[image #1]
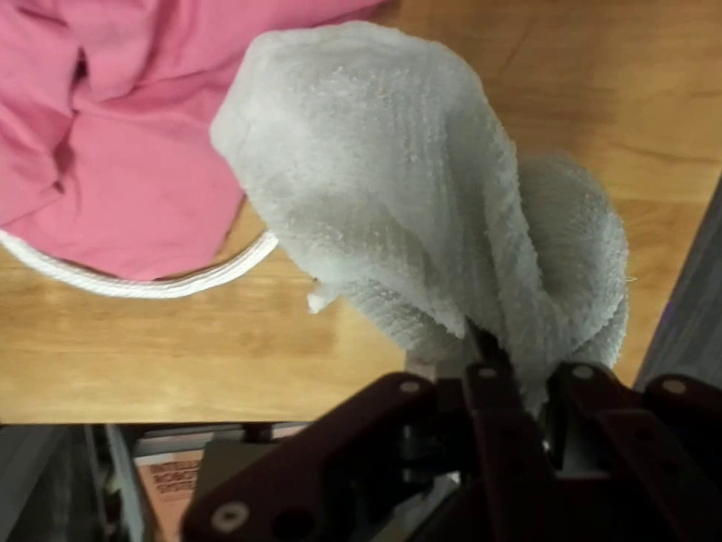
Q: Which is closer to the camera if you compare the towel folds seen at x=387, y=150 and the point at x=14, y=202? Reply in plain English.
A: The towel folds seen at x=387, y=150 is closer.
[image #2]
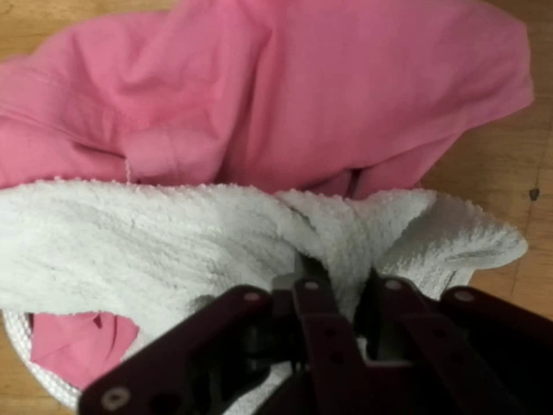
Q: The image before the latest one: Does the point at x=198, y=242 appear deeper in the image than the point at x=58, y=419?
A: No.
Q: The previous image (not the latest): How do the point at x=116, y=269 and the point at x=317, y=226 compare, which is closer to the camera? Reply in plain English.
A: The point at x=317, y=226 is closer.
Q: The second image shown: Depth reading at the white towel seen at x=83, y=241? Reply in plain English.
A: The depth is 171 mm.
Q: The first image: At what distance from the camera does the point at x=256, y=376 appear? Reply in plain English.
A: Looks like 470 mm.
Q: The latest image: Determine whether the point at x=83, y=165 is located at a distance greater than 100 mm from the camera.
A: Yes.
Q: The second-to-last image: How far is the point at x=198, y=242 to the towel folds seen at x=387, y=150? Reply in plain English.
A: My estimate is 259 mm.
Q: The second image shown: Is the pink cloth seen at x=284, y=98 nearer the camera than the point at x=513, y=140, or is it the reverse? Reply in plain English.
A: Going with the pink cloth seen at x=284, y=98.
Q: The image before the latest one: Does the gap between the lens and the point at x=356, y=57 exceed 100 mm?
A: Yes.
